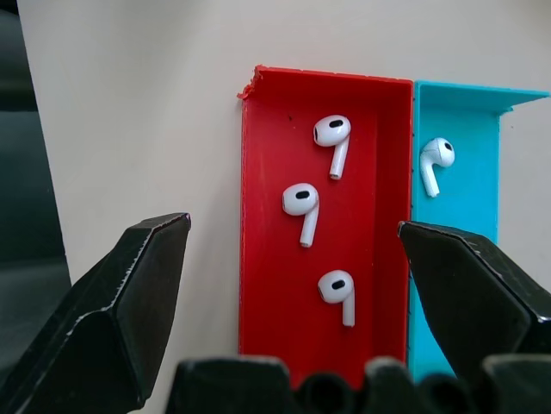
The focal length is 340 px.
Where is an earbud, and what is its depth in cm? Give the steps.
Location: (336, 285)
Edges: (323, 298), (354, 298)
Size in pixels = 354 - 323 = 31 px
True size: about 1.6 cm
Distance = focal length * true size / size in pixels = 340 * 1.6 / 31 = 17.5 cm
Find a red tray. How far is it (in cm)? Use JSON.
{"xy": [287, 323], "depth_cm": 17.4}
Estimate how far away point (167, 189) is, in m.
0.167
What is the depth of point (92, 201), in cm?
16.2
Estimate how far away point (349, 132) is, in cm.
17.0
